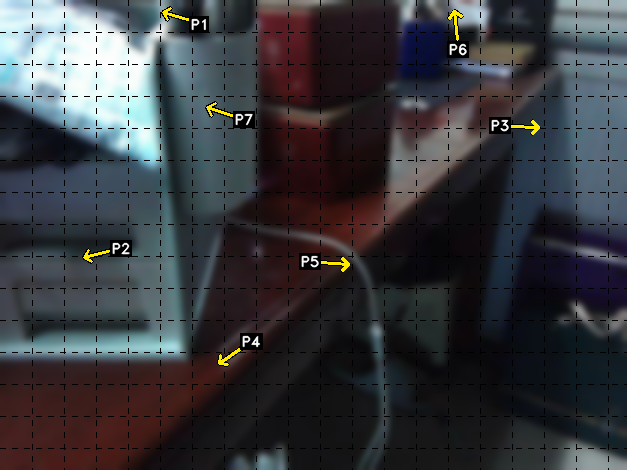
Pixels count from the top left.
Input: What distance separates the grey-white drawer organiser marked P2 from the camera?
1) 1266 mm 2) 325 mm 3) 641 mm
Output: 2
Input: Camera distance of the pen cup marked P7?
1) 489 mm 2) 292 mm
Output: 2
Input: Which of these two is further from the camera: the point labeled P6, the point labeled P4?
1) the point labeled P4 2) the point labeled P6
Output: 2
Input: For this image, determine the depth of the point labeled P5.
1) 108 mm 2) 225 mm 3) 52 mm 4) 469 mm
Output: 4
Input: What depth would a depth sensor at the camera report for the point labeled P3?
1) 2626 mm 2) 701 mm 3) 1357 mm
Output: 3
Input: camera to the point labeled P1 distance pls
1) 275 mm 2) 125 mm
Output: 1
